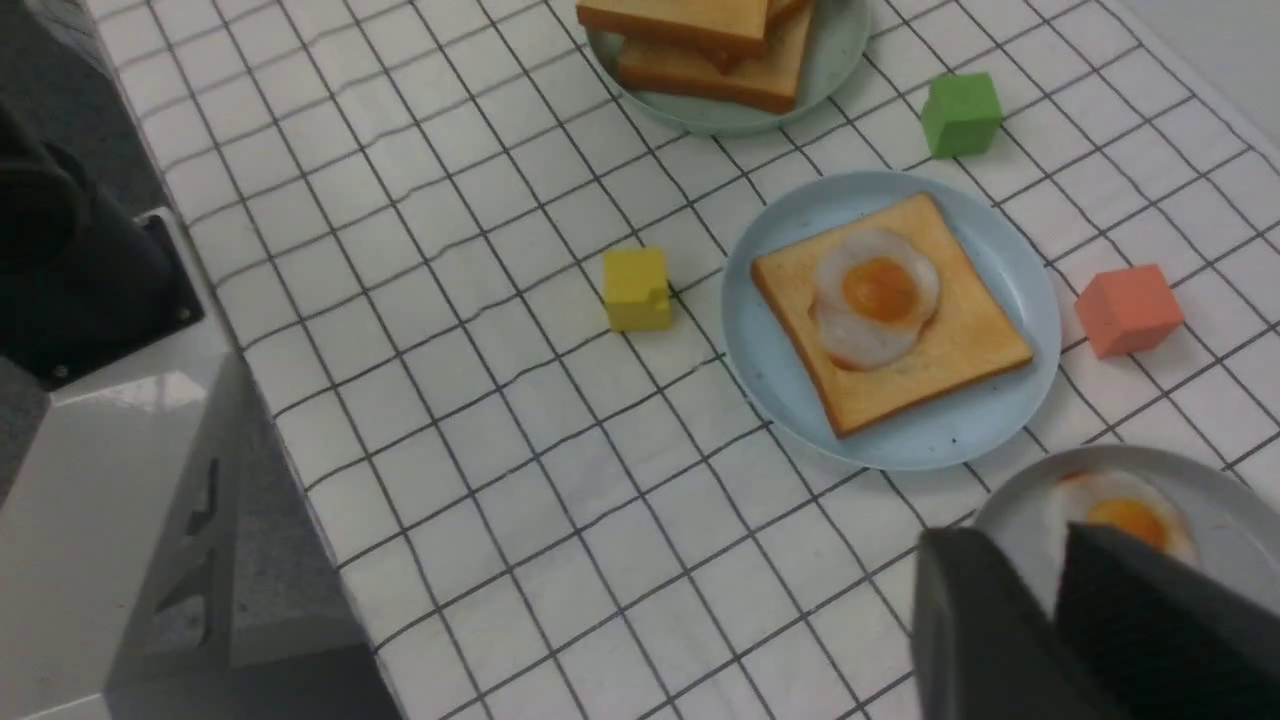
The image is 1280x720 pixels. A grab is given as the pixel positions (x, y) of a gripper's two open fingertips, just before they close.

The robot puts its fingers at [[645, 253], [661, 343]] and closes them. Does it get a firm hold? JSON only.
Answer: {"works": true}

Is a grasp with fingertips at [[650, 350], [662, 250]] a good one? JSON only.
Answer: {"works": true}

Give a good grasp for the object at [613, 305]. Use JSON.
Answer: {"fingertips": [[589, 300], [685, 296]]}

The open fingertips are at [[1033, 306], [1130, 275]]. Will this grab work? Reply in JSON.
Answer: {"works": false, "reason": "blocked"}

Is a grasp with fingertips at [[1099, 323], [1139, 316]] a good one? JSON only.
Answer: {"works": false, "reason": "too_narrow"}

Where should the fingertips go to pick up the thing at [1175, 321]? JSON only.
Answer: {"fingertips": [[1095, 260], [1136, 385]]}

